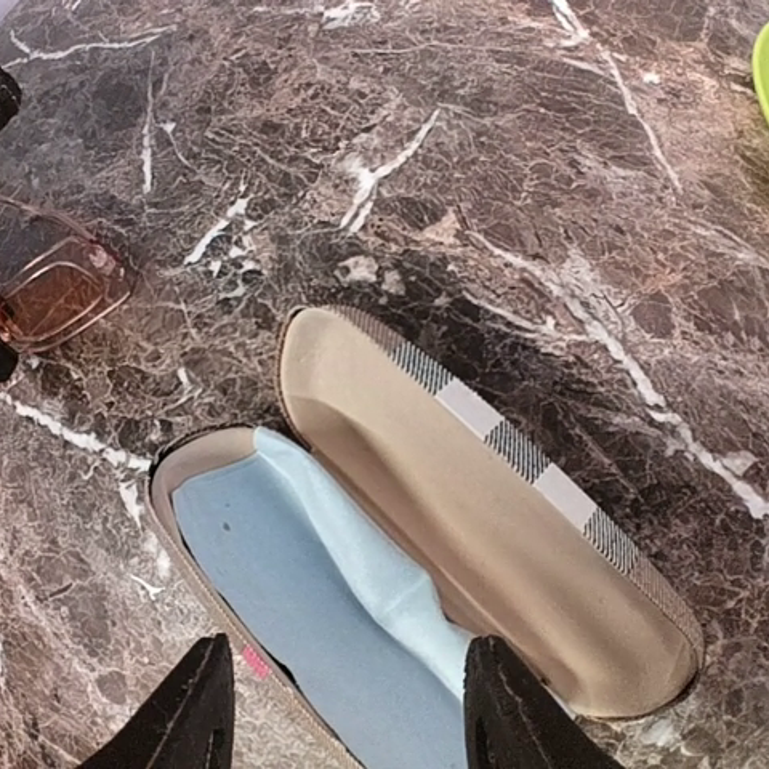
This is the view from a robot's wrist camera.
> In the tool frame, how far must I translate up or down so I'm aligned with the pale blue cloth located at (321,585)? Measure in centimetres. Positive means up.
-4.2
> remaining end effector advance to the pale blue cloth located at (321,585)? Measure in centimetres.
6.1
